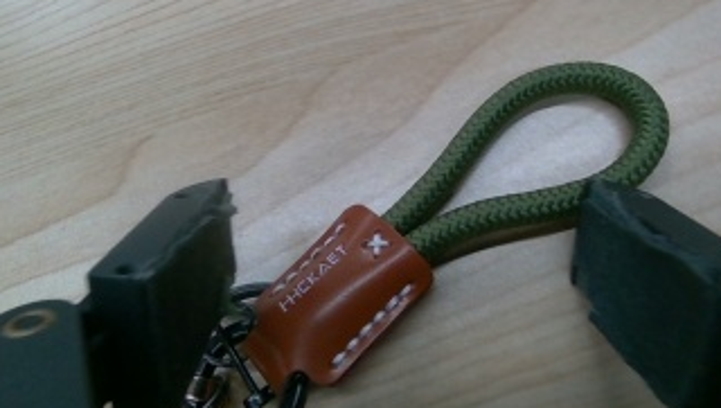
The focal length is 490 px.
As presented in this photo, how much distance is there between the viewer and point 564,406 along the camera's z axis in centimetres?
9.9

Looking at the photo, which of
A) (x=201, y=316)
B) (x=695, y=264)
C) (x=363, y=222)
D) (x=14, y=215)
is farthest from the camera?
(x=14, y=215)

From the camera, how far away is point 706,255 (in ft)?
0.20

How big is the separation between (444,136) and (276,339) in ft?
0.20

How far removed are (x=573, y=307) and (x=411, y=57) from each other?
70 millimetres

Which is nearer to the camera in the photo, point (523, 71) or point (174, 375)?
point (174, 375)

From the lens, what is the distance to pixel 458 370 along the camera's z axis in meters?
0.10

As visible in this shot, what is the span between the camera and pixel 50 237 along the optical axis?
13.2 cm

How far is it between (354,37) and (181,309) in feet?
0.28

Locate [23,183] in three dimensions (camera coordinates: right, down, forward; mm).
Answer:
(-95, -6, 138)

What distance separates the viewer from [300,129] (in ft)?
0.41

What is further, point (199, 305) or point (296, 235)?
point (296, 235)

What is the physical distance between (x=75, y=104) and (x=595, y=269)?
0.465 ft

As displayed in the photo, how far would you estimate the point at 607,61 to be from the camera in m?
0.11

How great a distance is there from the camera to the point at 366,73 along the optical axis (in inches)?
4.93

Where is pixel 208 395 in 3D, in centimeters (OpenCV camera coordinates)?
(-3.2, 4.0, 10.4)

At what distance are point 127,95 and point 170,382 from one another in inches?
3.80

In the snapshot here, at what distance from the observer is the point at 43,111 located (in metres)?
0.14

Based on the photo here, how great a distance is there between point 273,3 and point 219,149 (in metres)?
0.04

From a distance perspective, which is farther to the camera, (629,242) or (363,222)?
(363,222)

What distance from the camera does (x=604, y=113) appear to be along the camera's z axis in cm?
11.1

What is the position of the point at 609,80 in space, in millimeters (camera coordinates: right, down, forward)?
(56, -28, 108)

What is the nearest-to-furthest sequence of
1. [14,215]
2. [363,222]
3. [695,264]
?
[695,264], [363,222], [14,215]
